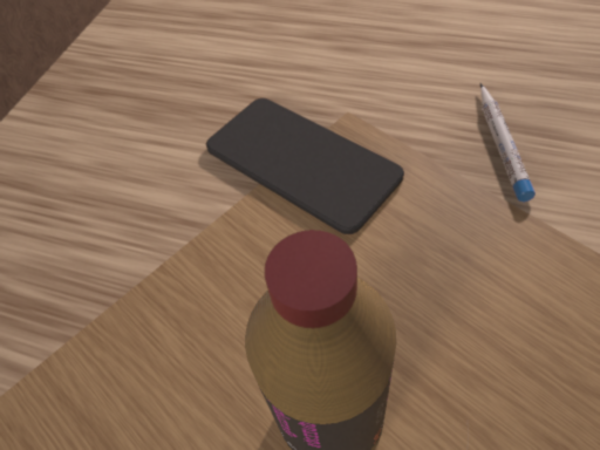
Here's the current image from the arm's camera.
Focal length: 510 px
- camera proximity the marker at (506, 148) vs the bottle at (322, 349): The bottle.
- the phone at (307, 164) depth estimate: 410 mm.
- the spot at pixel (278, 182)–the phone at (307, 164) distance: 29 mm.
- more distant: the spot at pixel (345, 142) or the spot at pixel (208, 63): The spot at pixel (208, 63).
- closest between the spot at pixel (28, 86) and the spot at pixel (585, 389): The spot at pixel (585, 389).
- range delta the spot at pixel (306, 142) minus the spot at pixel (477, 238): 59 mm.
- distance from camera to the spot at pixel (278, 182): 402 mm.
- Distance (the marker at (506, 148), the bottle at (322, 349)): 288 mm.
